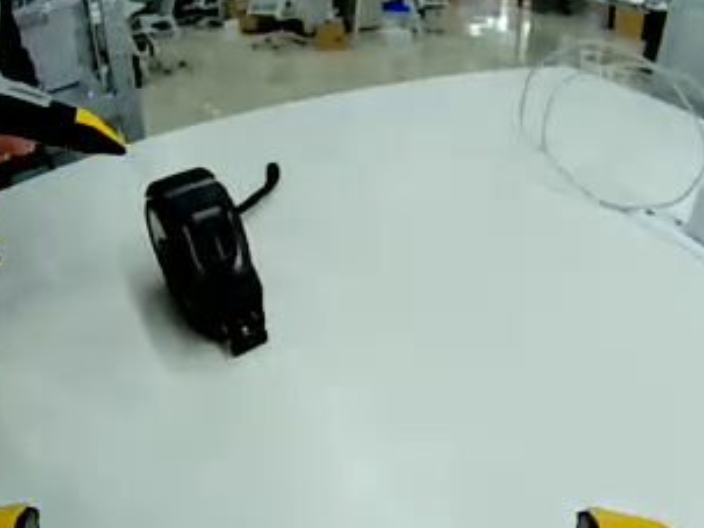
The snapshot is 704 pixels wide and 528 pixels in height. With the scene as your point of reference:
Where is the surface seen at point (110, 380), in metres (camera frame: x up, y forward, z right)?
(-0.068, 0.256, -0.140)

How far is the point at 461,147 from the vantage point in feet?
1.696

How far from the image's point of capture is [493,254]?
13.93 inches

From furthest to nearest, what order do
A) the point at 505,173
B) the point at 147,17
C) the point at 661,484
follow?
the point at 147,17 → the point at 505,173 → the point at 661,484

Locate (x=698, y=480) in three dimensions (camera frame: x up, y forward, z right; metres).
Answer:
(-0.112, 0.195, 0.187)

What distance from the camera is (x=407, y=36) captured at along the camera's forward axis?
157.00 inches

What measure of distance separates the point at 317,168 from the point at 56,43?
997mm

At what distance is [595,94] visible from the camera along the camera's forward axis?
0.743 metres

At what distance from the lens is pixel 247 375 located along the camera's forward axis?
10.32 inches

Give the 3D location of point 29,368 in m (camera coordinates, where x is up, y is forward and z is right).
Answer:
(-0.067, 0.261, -0.205)

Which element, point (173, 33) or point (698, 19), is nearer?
point (698, 19)

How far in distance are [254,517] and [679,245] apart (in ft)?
1.319

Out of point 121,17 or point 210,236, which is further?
point 121,17

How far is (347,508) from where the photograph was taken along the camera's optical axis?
0.198 m

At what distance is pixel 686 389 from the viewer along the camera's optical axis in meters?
0.246

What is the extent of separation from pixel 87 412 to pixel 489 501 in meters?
0.213

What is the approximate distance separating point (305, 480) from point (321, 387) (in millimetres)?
58

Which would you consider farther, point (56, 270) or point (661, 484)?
point (56, 270)

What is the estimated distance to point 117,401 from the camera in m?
0.243

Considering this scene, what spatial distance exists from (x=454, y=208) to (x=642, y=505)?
279mm

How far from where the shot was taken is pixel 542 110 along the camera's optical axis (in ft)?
2.117

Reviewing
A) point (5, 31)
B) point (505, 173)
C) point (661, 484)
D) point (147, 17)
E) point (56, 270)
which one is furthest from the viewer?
point (147, 17)

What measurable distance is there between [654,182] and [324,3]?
13.297 ft
